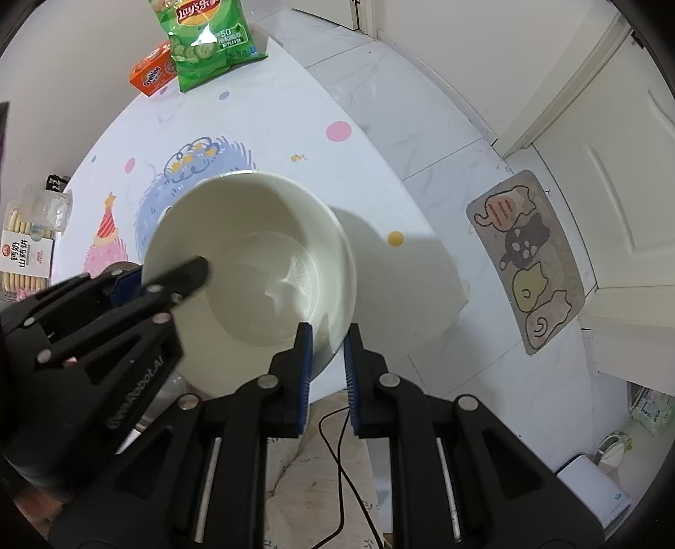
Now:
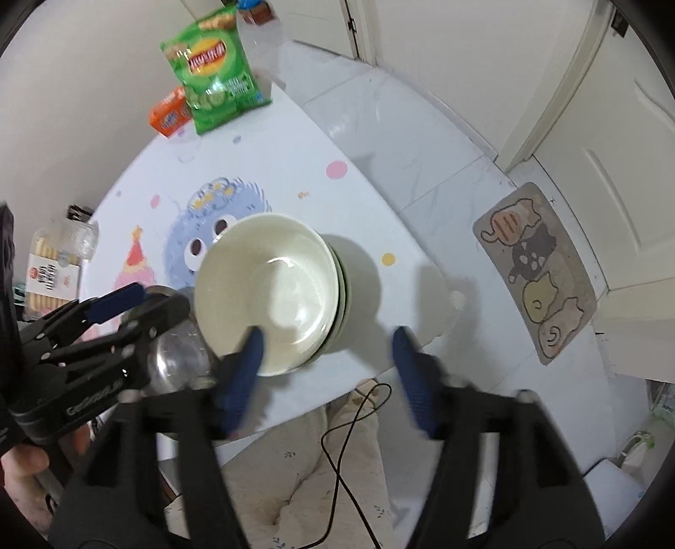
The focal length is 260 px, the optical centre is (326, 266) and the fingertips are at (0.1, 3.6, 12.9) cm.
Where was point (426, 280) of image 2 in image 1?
[438, 264]
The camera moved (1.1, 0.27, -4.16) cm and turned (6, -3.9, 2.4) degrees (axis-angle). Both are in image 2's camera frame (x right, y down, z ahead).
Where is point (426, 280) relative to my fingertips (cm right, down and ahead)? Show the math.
Match in image 1: (438, 264)
Lens distortion: small
Corrected for the turn = (438, 264) rotated by (-6, 3.9, -2.4) degrees = (461, 286)
Parallax in x = 461 − 426 = 35 px
Pixels from centre = 461 − 326 = 135 px
Depth = (focal length × move right − pixels from centre × move ahead) / parallax = (260 × 1.1 − 135 × (-4.16)) / 35 = (286 − (-561.6)) / 35 = 847.6 / 35 = 24.2 cm
Right of the camera ≈ 9.8 cm
Down from the camera ≈ 1.4 cm
From the fingertips = (right, down, depth) − fingertips = (9.8, 1.4, 24.2) − (0.1, 3.6, 12.9) = (9.7, -2.2, 11.3) cm
Between the fingers? no
